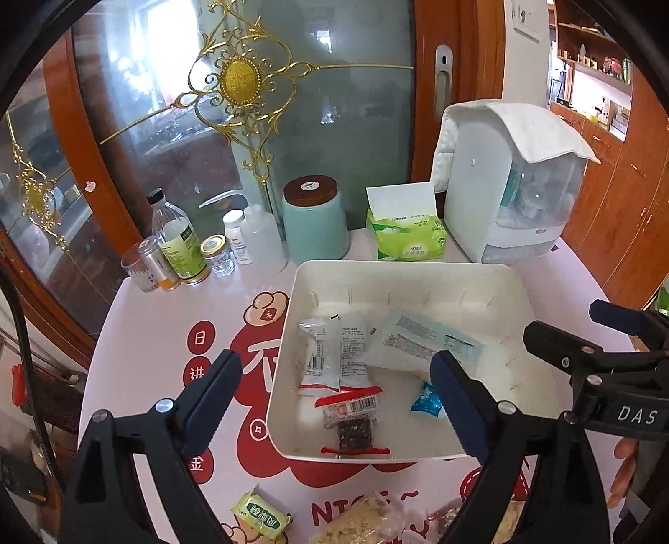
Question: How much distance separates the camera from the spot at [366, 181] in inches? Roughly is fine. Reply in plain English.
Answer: About 19in from the camera.

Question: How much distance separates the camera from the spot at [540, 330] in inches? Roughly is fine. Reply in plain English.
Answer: About 4in from the camera.

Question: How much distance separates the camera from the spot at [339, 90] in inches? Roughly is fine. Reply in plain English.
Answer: About 13in from the camera.

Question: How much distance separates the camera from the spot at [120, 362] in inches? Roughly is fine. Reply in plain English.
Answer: About 13in from the camera.

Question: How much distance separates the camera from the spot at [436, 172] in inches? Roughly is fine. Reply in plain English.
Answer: About 16in from the camera.

